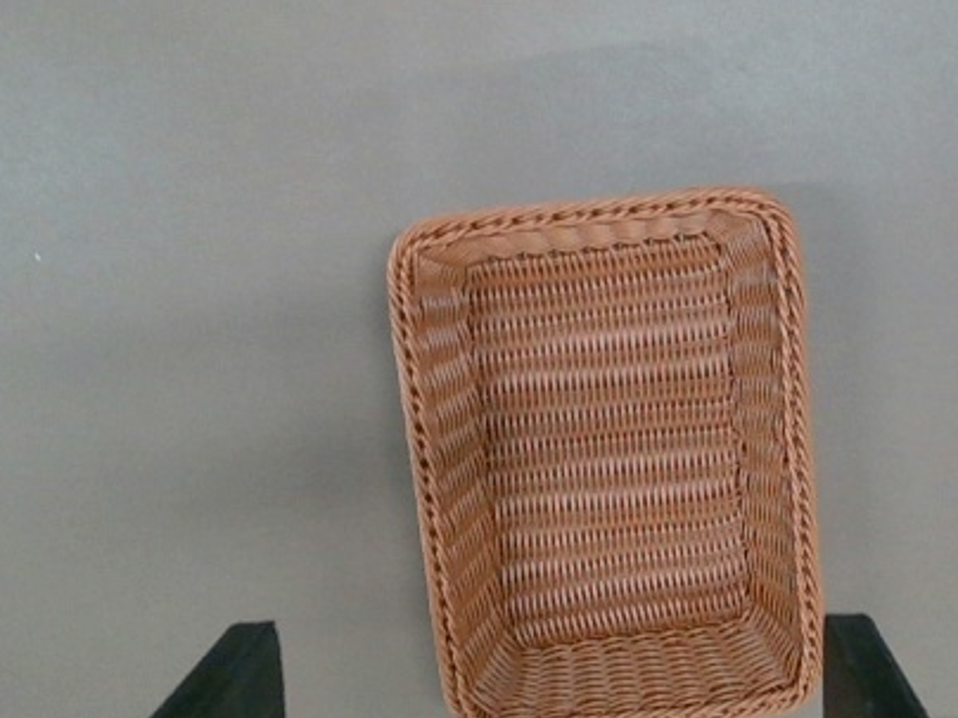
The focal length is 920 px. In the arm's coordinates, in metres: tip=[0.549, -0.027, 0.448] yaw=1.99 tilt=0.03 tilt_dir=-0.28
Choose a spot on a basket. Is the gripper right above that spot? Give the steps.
Basket: at (601, 354)
Spot straight below the gripper: (607, 297)
Offset right in the picture ≈ -0.005 m
Offset up in the picture ≈ -0.037 m
Picture right, in the arm's axes = (cos(yaw), sin(yaw)) = (cos(1.99), sin(1.99)) = (-0.407, 0.913)
Picture up, in the arm's axes = (-sin(yaw), cos(yaw)) = (-0.913, -0.407)
Move = offset right × picture right + offset up × picture up = -0.005 × (-0.407, 0.913) + (-0.037) × (-0.913, -0.407) = (0.036, 0.010) m
Target = tip + move = (0.549, -0.027) + (0.036, 0.010) = (0.585, -0.017) m
Distance to move = √(0.036² + 0.010²) = 0.037 m
Lined up (within 0.02 m)? 0.037 ≥ 0.02, so no
